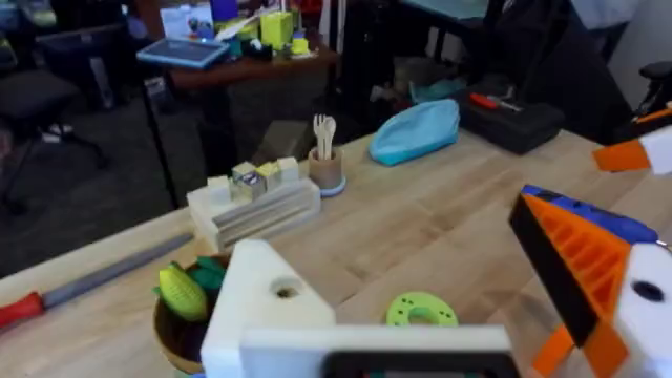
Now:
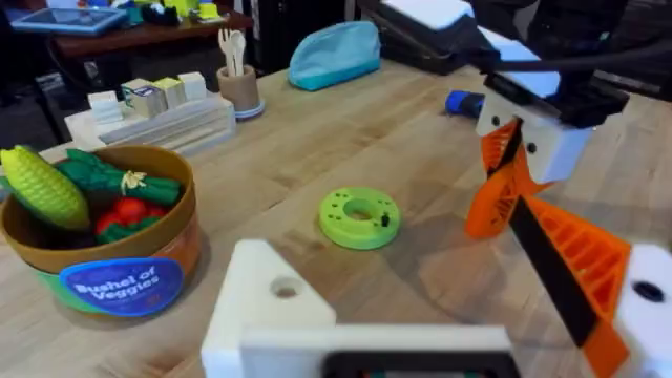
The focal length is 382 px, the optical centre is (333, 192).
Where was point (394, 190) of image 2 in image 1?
[456, 296]
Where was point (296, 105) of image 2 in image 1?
[374, 182]
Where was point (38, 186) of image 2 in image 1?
[180, 295]
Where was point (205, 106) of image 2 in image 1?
[296, 189]
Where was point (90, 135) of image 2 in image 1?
[206, 216]
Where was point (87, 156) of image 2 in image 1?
[212, 264]
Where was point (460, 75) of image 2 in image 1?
[537, 156]
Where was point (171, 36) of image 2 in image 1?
[266, 71]
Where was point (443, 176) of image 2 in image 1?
[505, 285]
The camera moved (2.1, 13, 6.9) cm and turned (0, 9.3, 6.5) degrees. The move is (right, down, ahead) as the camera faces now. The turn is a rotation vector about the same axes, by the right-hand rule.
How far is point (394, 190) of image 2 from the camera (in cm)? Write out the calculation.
In image 1: (456, 296)
Lens distortion: small
Corrected for the turn = (456, 296) rotated by (0, -9.3, -6.5) degrees = (401, 281)
Parallax in y = 281 - 190 = 91 px
Pixels from centre = 281 - 192 = 89 px
Depth = (focal length × move down - pixels from centre × move ahead) / parallax = (382 × 13 - 89 × 6.9) / 91 = (4966 - 614.1) / 91 = 4351.9 / 91 = 47.8 cm
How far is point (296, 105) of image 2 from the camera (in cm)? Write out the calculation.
In image 1: (374, 182)
Lens distortion: small
Corrected for the turn = (374, 182) rotated by (0, -9.3, -6.5) degrees = (311, 181)
Parallax in y = 181 - 105 = 76 px
Pixels from centre = 181 - 192 = -11 px
Depth = (focal length × move down - pixels from centre × move ahead) / parallax = (382 × 13 - (-11) × 6.9) / 76 = (4966 - (-75.9)) / 76 = 5041.9 / 76 = 66.3 cm
